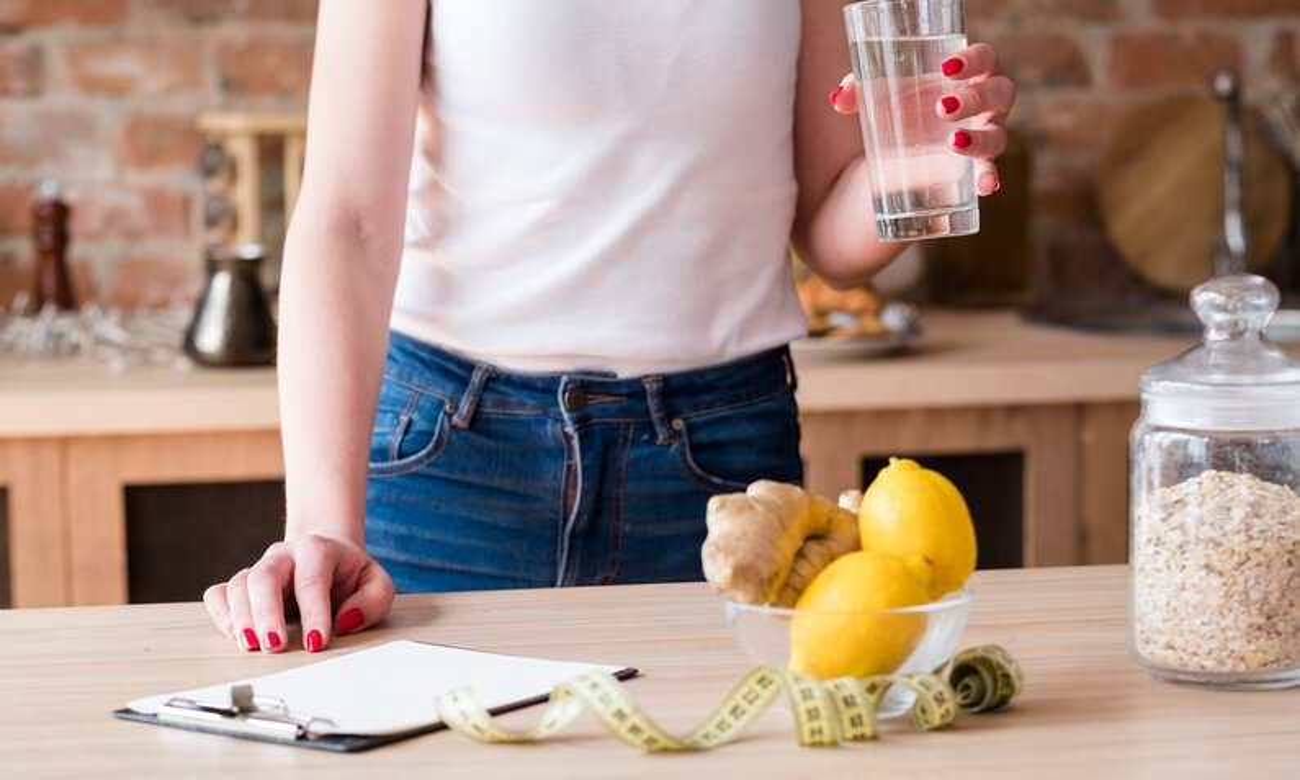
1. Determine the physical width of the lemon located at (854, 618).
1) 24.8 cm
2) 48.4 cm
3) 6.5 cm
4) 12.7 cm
3)
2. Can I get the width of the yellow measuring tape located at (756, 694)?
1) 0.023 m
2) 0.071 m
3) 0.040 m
1)
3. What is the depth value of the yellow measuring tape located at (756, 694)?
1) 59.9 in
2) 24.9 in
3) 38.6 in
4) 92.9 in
1)
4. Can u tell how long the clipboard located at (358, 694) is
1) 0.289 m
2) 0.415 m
1)
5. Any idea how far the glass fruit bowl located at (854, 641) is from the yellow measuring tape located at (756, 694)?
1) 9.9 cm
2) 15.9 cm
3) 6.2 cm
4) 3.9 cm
3)
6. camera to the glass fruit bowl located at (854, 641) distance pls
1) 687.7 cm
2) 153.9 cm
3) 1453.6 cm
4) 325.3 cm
2)
